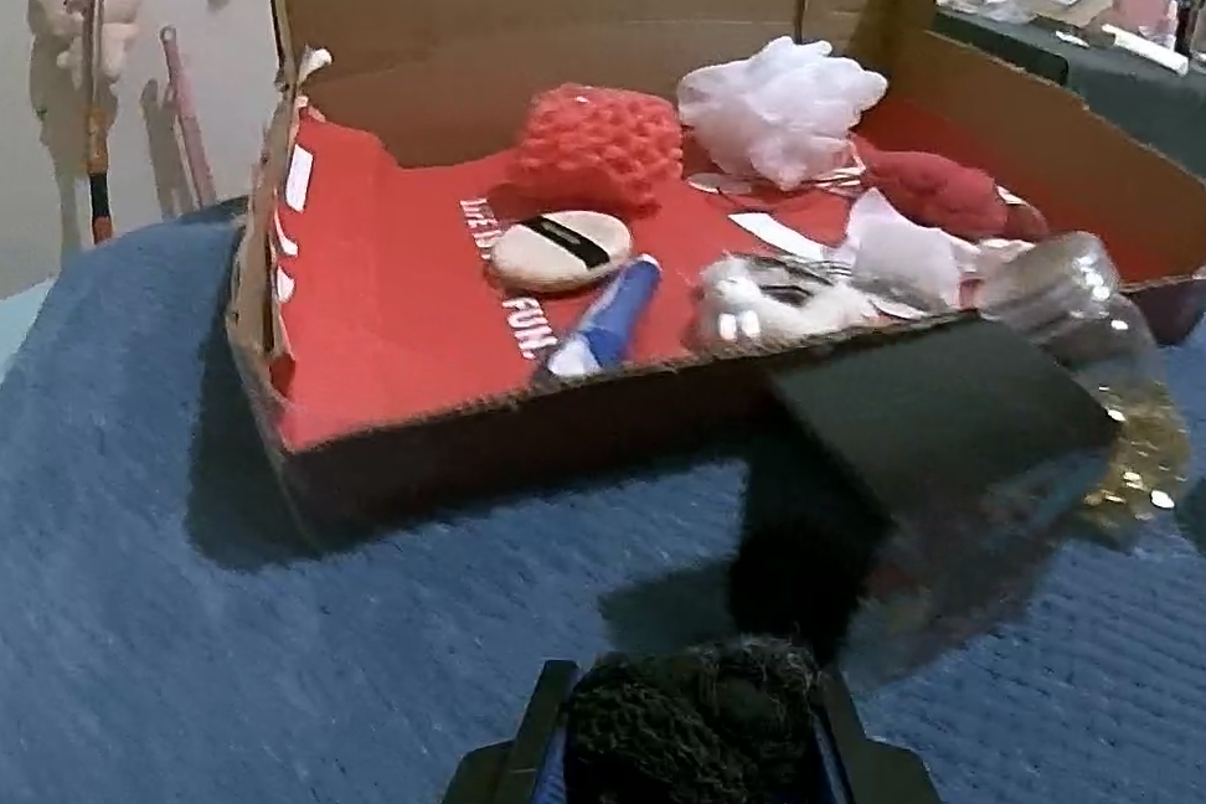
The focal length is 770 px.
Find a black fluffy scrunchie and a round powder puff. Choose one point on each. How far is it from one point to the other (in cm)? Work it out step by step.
Black fluffy scrunchie: pixel (689, 748), depth ≈ 9.9 cm
Round powder puff: pixel (571, 250), depth ≈ 27.8 cm
Offset across the image ≈ 13.3 cm
Depth offset = 27.8 - 9.9 = 17.9 cm
Total distance = √(offset across the image² + depth offset²) = √(13.3² + 17.9²) = 22.3 cm
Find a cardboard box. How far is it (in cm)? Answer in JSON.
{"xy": [447, 20], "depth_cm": 32.0}
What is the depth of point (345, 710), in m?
0.15
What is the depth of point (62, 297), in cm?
29.1
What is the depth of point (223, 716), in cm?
14.9
